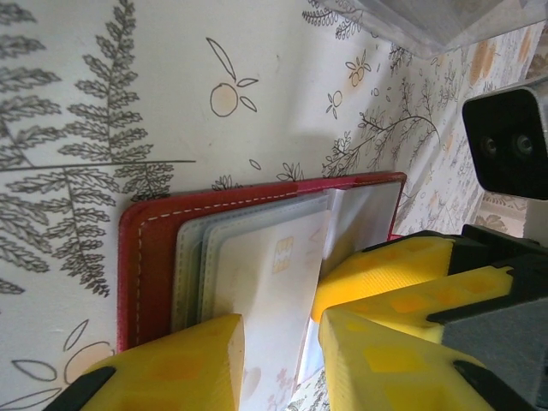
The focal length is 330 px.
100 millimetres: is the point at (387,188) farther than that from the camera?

yep

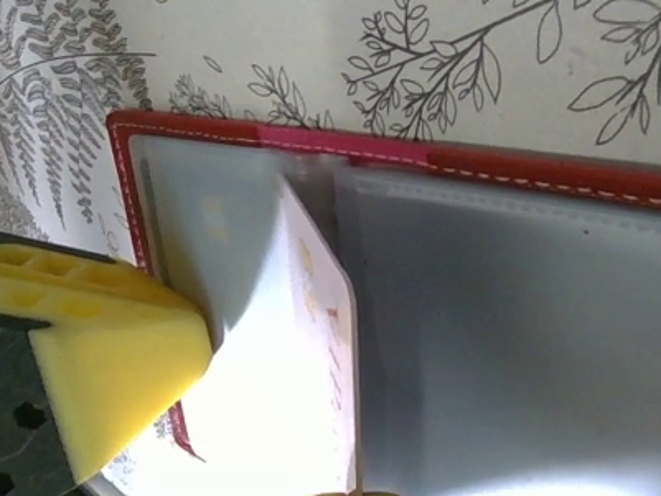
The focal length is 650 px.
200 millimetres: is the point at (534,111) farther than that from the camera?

nope

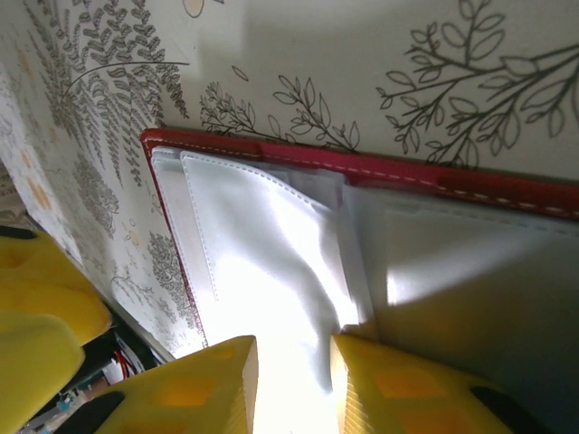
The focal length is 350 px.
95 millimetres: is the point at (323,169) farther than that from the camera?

nope

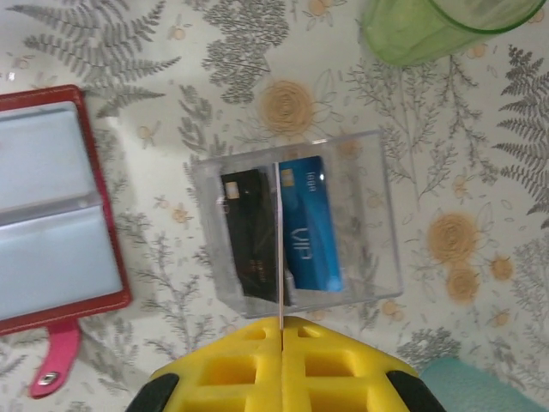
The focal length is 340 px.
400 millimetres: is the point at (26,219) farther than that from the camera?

nope

